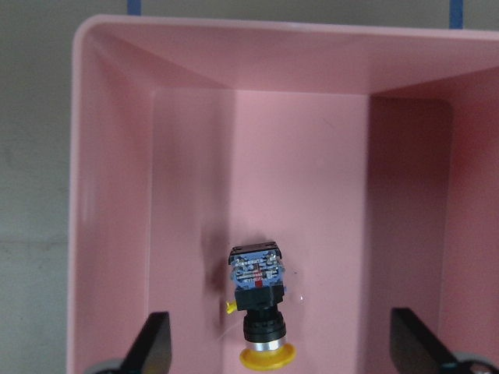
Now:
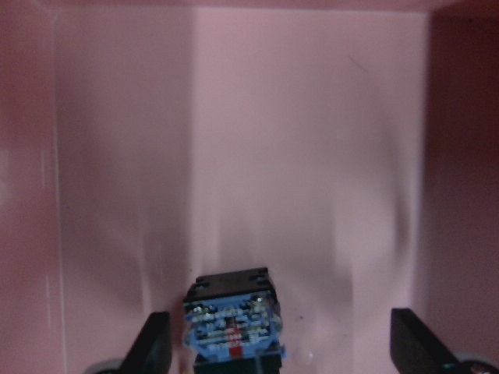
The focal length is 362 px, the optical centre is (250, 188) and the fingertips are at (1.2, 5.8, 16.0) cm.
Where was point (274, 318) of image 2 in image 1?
[280, 264]
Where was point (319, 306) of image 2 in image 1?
[306, 266]
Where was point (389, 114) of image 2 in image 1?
[346, 151]
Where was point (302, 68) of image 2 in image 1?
[296, 125]
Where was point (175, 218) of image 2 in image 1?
[220, 212]
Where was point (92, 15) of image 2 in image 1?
[176, 93]
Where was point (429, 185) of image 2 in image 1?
[370, 192]
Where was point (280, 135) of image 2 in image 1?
[283, 163]
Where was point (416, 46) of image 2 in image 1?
[361, 113]
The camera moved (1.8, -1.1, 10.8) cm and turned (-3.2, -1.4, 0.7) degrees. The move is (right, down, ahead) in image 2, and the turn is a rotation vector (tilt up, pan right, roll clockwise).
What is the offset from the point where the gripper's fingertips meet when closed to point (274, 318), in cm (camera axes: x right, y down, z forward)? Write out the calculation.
In image 1: (280, 264)
Lens distortion: small
With the camera's turn undone = (280, 264) rotated by (3.2, 1.4, -0.7) degrees = (289, 243)
Parallax in y = 243 - 318 = -75 px
Pixels from centre = 243 - 188 = 55 px
Depth = (focal length * move down - pixels from centre * move ahead) / parallax = (362 * (-1.1) - 55 * 10.8) / (-75) = (-398.2 - 594) / (-75) = -992.2 / (-75) = 13.2 cm
Right of the camera = (x - centre x) * depth / focal length = (274 - 250) * 13.2 / 362 = 0.9 cm
Down from the camera = (y - centre y) * depth / focal length = (318 - 188) * 13.2 / 362 = 4.7 cm
From the fingertips = (right, down, depth) - fingertips = (0.9, 4.7, 13.2) - (1.2, 5.8, 16.0) = (-0.3, -1.1, -2.8) cm
Between the fingers? maybe
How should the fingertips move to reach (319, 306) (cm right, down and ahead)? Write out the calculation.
In image 1: (306, 266)
Lens distortion: small
With the camera's turn undone = (306, 266) rotated by (3.2, 1.4, -0.7) degrees = (315, 245)
Parallax in y = 245 - 306 = -61 px
Pixels from centre = 245 - 188 = 57 px
Depth = (focal length * move down - pixels from centre * move ahead) / parallax = (362 * (-1.1) - 57 * 10.8) / (-61) = (-398.2 - 615.6) / (-61) = -1013.8 / (-61) = 16.6 cm
Right of the camera = (x - centre x) * depth / focal length = (319 - 250) * 16.6 / 362 = 3.2 cm
Down from the camera = (y - centre y) * depth / focal length = (306 - 188) * 16.6 / 362 = 5.4 cm
From the fingertips = (right, down, depth) - fingertips = (3.2, 5.4, 16.6) - (1.2, 5.8, 16.0) = (2.0, -0.4, 0.6) cm
Between the fingers? maybe
